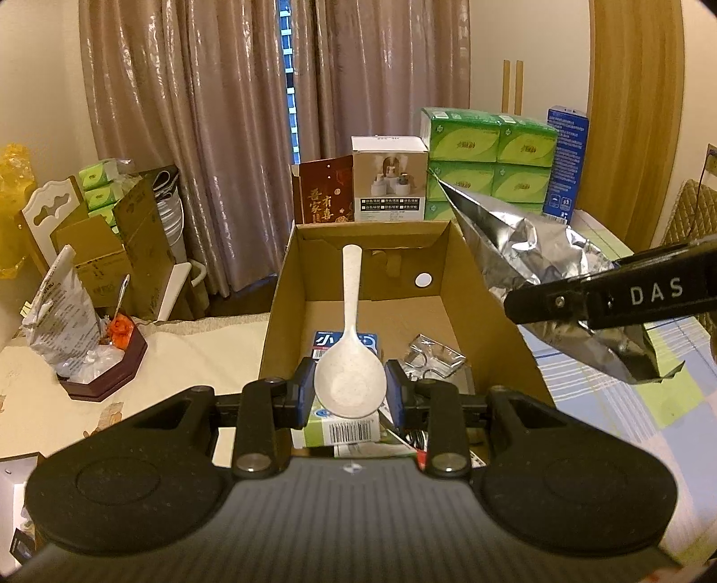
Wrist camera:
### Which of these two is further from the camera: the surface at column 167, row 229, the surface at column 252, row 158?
The surface at column 252, row 158.

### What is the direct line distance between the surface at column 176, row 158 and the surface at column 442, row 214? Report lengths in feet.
4.1 ft.

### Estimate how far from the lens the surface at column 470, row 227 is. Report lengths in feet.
0.6 ft.

